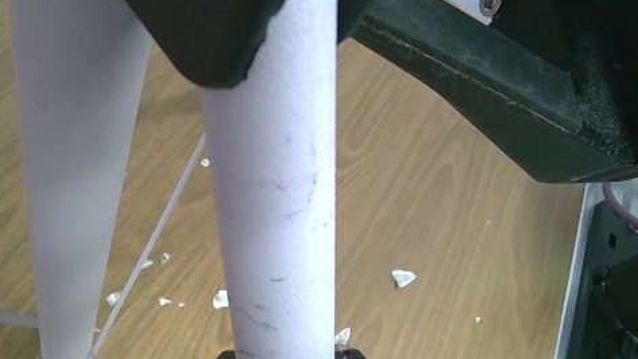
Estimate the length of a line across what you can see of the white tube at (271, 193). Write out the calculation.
Physical size: about 1.4 cm
Edges: (215, 193), (335, 194)
Size in the image = sqrt((335 - 215)^2 + (194 - 193)^2) = 120 px
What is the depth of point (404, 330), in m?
0.33
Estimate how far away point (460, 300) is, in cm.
35.7
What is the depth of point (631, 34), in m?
0.11
